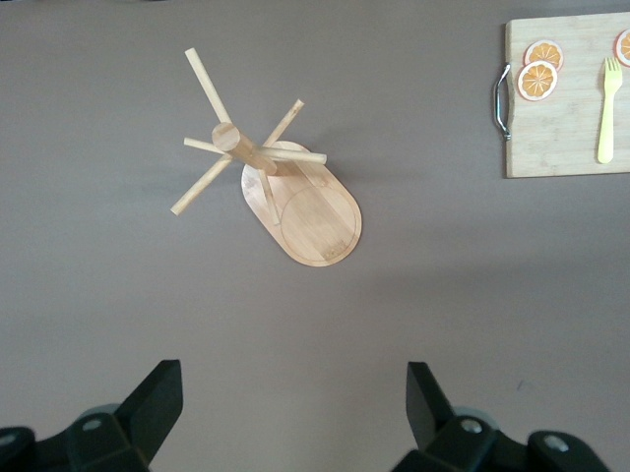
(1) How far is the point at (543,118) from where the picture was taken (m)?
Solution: around 0.587 metres
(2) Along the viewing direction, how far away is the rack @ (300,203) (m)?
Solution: around 0.605 metres
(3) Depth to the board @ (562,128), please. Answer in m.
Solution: around 0.589 metres
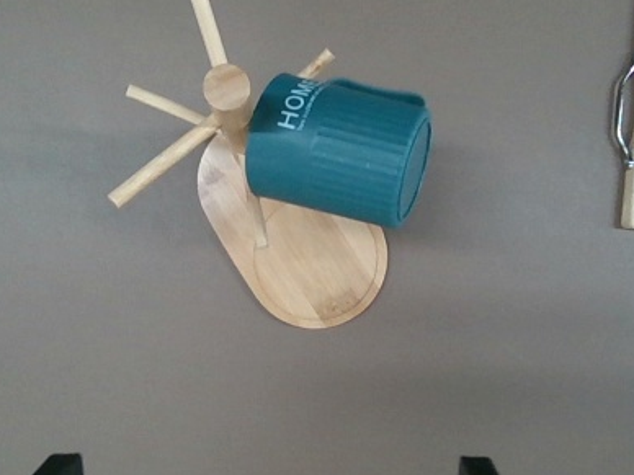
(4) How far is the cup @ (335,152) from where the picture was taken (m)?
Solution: around 0.372 metres
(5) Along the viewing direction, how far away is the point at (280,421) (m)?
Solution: around 0.617 metres
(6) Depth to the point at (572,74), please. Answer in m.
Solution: around 0.640 metres
